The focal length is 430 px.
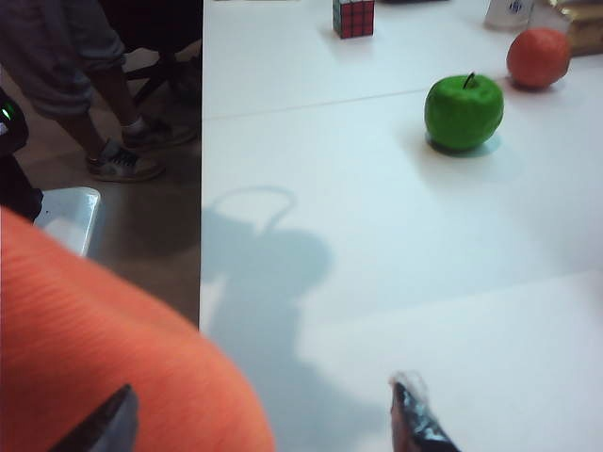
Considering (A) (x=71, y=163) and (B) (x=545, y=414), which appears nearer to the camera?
(B) (x=545, y=414)

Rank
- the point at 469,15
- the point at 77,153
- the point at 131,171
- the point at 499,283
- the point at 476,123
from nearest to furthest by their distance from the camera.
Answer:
1. the point at 499,283
2. the point at 476,123
3. the point at 469,15
4. the point at 131,171
5. the point at 77,153

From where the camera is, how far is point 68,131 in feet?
4.821

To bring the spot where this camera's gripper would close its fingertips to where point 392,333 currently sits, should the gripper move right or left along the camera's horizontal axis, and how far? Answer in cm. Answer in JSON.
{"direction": "right", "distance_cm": 7.2}

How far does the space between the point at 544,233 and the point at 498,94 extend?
15.0 centimetres

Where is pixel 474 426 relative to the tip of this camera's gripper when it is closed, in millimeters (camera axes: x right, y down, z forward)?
(112, 87, 170)

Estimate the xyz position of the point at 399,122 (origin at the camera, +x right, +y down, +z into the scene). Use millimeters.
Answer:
(114, -125, 528)

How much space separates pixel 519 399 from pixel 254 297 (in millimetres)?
200

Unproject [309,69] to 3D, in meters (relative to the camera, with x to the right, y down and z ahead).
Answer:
(0.004, -0.237, 0.655)

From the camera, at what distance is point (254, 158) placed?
0.492 metres

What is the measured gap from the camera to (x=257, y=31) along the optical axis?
78.1 cm

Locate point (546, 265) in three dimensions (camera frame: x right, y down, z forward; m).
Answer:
(0.197, 0.033, 0.354)

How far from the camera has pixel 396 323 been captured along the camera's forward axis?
0.322 m

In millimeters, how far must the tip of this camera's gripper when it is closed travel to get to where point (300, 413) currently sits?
202

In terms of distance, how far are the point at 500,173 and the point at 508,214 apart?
0.206 feet

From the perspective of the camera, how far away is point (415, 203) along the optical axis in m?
0.418

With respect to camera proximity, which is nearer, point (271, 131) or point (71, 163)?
point (271, 131)

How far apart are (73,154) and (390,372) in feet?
6.071

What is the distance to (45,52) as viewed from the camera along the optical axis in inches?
47.88

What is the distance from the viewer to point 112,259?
53.84 inches

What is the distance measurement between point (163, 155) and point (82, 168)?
0.312m

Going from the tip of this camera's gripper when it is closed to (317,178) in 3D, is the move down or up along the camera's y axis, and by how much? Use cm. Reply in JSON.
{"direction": "up", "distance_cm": 8.7}

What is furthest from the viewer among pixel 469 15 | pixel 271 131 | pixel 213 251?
pixel 469 15

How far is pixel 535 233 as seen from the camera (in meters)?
0.380

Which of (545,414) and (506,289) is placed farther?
(506,289)

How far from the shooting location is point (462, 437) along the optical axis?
262 millimetres

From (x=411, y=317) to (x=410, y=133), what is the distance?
0.261m
